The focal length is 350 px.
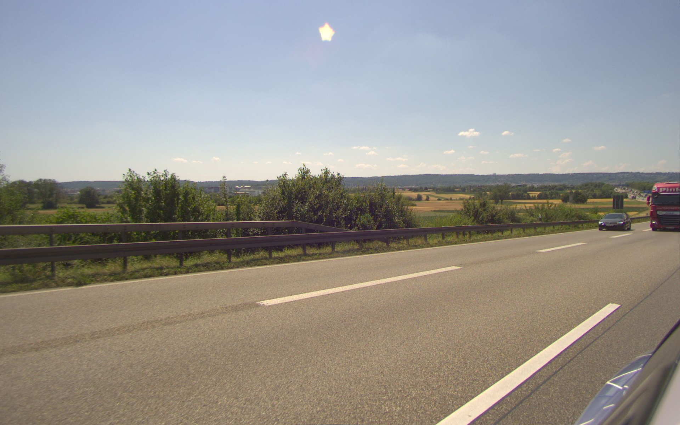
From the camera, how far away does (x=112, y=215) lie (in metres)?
12.1

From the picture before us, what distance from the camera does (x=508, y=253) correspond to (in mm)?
12091

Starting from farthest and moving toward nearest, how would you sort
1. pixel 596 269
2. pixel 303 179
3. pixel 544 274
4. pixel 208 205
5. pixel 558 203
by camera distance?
pixel 558 203
pixel 303 179
pixel 208 205
pixel 596 269
pixel 544 274

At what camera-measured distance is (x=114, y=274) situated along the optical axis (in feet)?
25.5

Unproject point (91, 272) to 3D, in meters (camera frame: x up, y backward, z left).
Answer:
(-1.38, -7.95, 5.52)

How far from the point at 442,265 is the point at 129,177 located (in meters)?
10.9

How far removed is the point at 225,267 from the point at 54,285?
352 centimetres

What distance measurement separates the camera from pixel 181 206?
41.8 ft

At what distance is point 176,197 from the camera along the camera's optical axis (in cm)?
1327

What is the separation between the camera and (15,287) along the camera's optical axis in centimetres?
663

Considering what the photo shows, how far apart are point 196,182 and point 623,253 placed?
51.8 feet

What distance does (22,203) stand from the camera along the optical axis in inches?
414

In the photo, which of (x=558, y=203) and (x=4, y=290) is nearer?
(x=4, y=290)

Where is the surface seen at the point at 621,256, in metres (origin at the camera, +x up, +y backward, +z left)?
(-1.53, -11.69, -9.50)

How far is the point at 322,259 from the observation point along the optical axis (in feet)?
35.4

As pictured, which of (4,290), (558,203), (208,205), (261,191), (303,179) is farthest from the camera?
(558,203)

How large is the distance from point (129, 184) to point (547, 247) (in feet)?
53.0

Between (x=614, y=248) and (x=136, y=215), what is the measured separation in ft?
59.8

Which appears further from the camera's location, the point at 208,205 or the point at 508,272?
the point at 208,205

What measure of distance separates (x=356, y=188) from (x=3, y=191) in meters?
14.1

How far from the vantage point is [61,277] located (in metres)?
7.20

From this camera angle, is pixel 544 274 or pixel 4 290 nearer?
pixel 4 290

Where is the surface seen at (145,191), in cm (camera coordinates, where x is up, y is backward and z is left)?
(59, -1274, 687)
